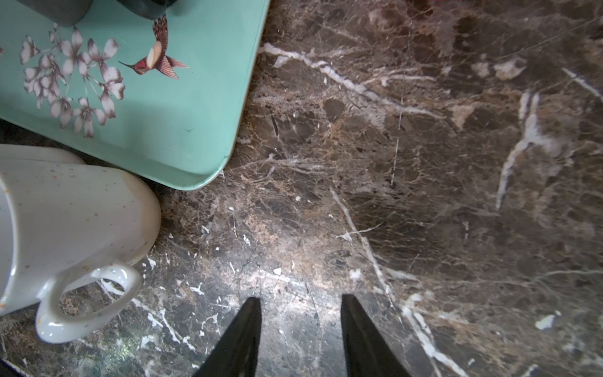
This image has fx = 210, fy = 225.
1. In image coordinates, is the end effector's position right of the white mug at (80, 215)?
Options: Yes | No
Yes
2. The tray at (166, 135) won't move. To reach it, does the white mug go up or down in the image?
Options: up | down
up
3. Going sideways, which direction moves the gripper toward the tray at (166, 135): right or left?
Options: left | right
left
